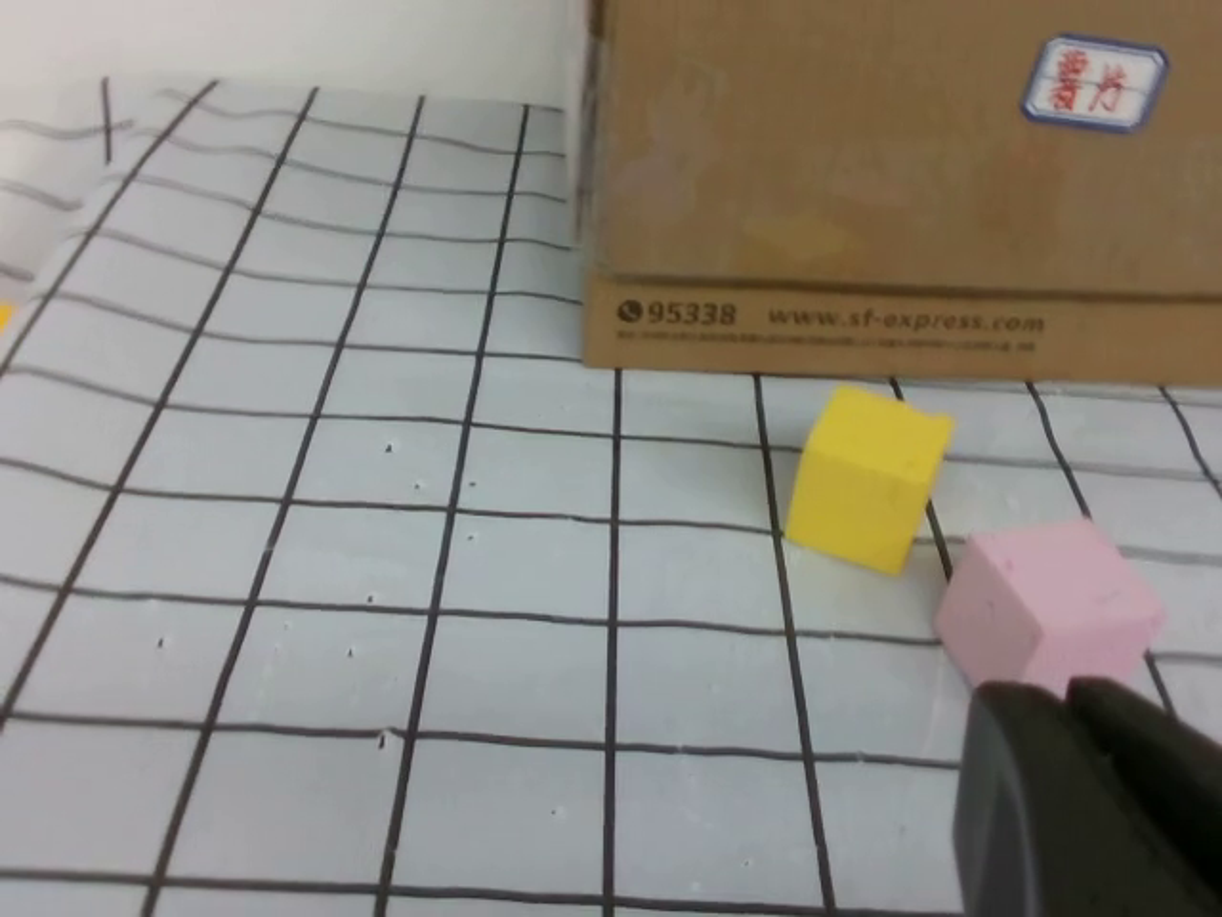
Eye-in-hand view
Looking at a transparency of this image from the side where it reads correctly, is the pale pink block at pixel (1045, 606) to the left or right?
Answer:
Right
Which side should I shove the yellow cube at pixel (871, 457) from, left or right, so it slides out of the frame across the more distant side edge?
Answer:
Right
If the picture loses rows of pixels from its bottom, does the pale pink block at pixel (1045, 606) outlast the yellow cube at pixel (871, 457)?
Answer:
No
